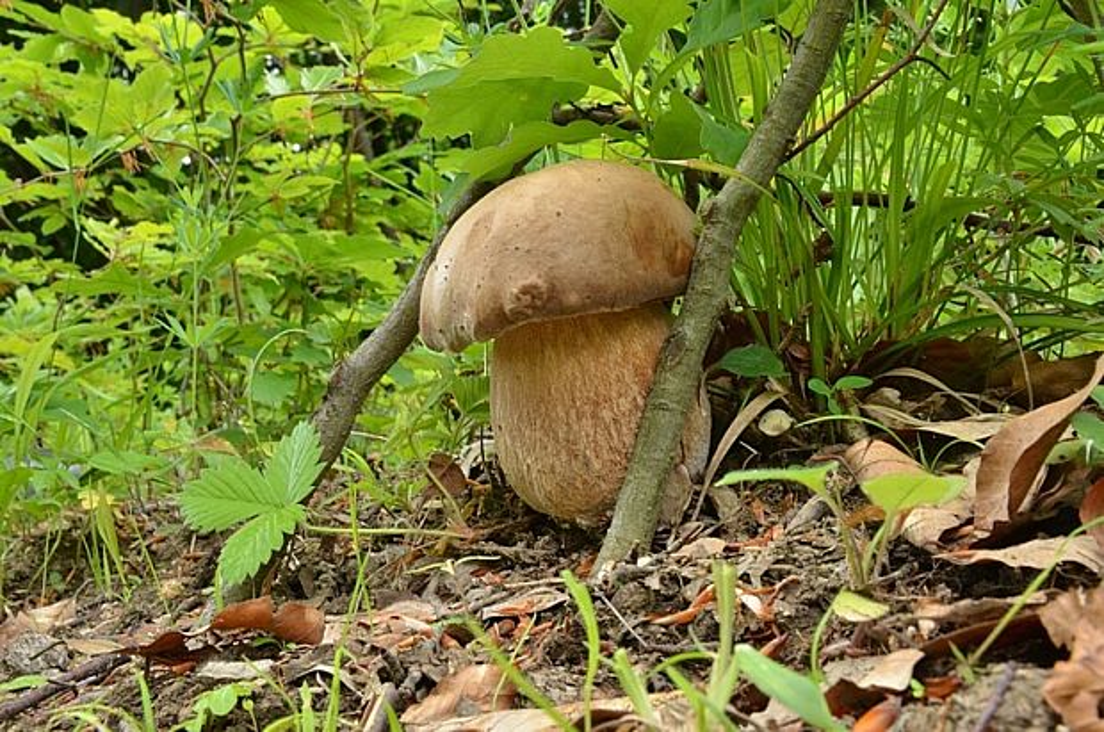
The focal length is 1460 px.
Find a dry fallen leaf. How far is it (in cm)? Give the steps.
Position in the image: (1022, 456)
Edge pixels: (974, 522), (1103, 355)
Size in the image = sqrt((1103 - 974)**2 + (522 - 355)**2) = 211 px
Actual size ~ 7.1 cm
Depth = focal length * actual size / size in the image = 1460 * 7.1 / 211 = 49.1 cm
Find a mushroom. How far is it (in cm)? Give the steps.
Position in the image: (567, 325)
Edge pixels: (556, 168), (584, 520)
Size in the image = sqrt((584 - 556)**2 + (520 - 168)**2) = 353 px
Actual size ~ 14.3 cm
Depth = focal length * actual size / size in the image = 1460 * 14.3 / 353 = 59.1 cm
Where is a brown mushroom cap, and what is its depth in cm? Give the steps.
Position in the image: (556, 253)
Edge pixels: (424, 296), (688, 211)
Size in the image = sqrt((688 - 424)**2 + (296 - 211)**2) = 277 px
Actual size ~ 10.9 cm
Depth = focal length * actual size / size in the image = 1460 * 10.9 / 277 = 57.5 cm
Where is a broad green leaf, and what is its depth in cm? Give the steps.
Position in the image: (511, 86)
Edge pixels: (422, 125), (590, 56)
Size in the image = sqrt((590 - 422)**2 + (125 - 56)**2) = 182 px
Actual size ~ 7.4 cm
Depth = focal length * actual size / size in the image = 1460 * 7.4 / 182 = 59.4 cm
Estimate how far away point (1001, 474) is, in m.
0.489
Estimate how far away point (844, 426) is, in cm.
59.8
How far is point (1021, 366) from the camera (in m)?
0.611
